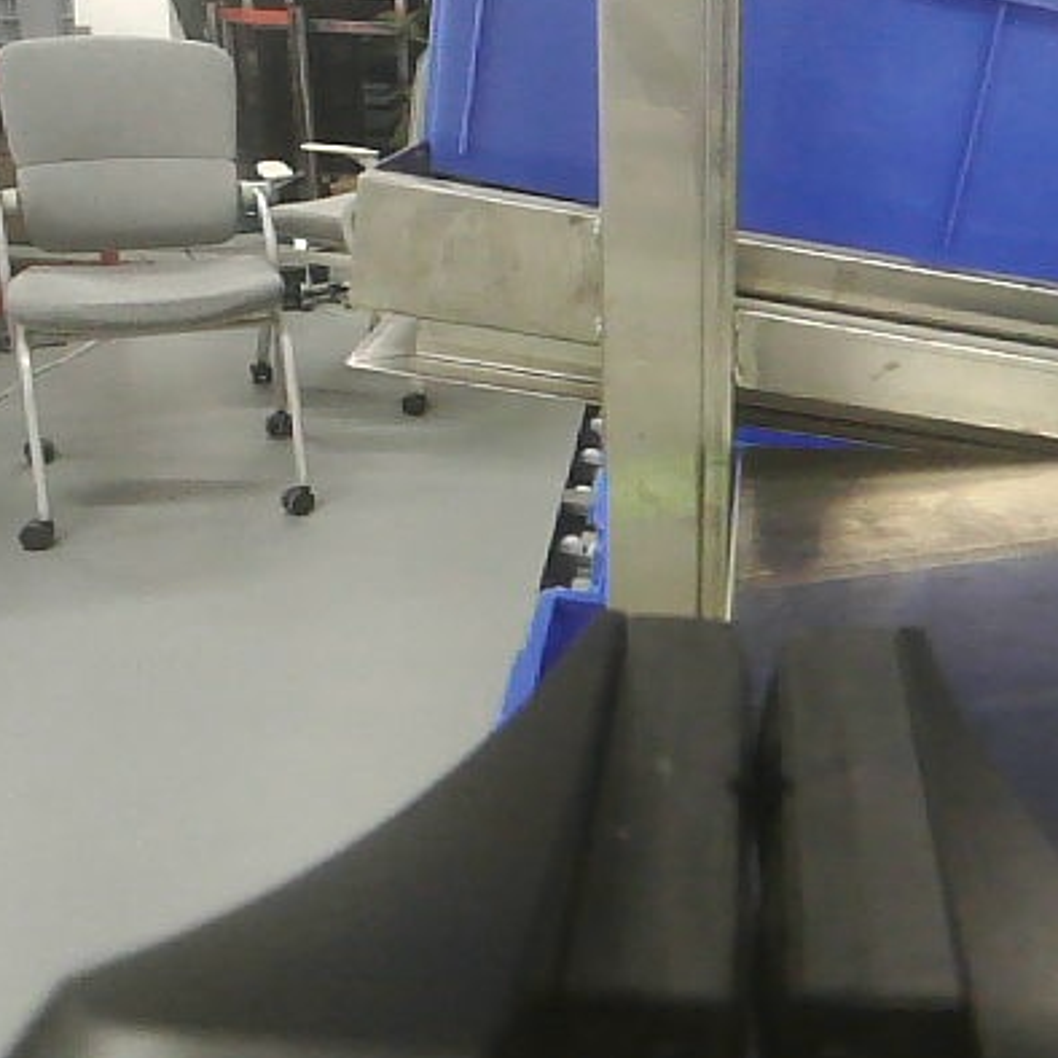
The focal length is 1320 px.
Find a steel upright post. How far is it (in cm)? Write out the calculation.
Position in the image: (667, 213)
Endpoints: (600, 214), (734, 214)
Span in pixels = 734 - 600 = 134 px
Real span ~ 6.2 cm
Depth = focal length * real span / span in pixels = 1320 * 6.2 / 134 = 61.1 cm
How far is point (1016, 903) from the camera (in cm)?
7.8
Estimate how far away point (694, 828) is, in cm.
8.7
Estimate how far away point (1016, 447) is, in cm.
66.9
